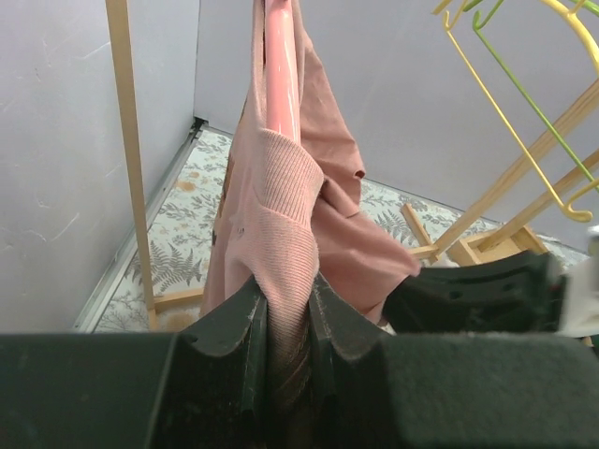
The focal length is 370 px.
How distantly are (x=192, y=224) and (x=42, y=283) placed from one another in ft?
0.942

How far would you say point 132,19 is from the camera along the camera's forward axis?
1.579 ft

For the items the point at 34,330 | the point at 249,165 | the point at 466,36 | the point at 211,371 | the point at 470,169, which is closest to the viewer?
the point at 211,371

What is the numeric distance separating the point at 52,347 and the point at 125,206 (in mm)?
688

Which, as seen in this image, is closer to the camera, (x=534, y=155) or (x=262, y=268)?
(x=262, y=268)

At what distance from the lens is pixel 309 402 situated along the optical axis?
0.324 ft

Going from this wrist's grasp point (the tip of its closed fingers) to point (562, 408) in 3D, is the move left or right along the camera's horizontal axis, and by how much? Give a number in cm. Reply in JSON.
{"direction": "right", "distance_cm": 2.4}

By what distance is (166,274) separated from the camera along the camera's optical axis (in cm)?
64.0

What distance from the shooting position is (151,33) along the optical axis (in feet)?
1.788

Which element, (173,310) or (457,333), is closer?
(457,333)

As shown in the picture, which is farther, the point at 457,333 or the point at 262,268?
the point at 457,333

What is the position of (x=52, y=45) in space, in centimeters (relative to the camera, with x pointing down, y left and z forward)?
(-18.0, 23.6, 35.8)

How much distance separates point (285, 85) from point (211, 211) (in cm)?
63.7

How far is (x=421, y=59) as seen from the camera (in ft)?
2.339

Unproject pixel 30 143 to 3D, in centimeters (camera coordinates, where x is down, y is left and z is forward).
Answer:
(-8.6, 26.7, 37.0)

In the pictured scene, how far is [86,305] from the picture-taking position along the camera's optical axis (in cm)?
59.6

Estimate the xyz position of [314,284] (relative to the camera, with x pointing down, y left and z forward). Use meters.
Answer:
(0.018, -0.007, 0.114)

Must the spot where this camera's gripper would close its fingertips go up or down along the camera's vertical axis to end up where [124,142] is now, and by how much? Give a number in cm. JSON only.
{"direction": "up", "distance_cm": 8.9}

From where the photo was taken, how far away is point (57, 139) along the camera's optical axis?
41.2 cm

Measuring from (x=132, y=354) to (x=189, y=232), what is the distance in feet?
2.276

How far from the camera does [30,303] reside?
0.457 m

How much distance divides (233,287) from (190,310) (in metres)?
0.521

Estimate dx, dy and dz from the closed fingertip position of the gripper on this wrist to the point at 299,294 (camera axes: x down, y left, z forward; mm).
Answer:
(1, -4, -45)

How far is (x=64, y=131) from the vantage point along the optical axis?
419 millimetres

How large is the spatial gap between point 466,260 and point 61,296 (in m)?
0.766

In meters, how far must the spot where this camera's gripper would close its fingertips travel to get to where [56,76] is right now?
0.376

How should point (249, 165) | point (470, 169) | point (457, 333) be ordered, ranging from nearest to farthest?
point (249, 165)
point (457, 333)
point (470, 169)
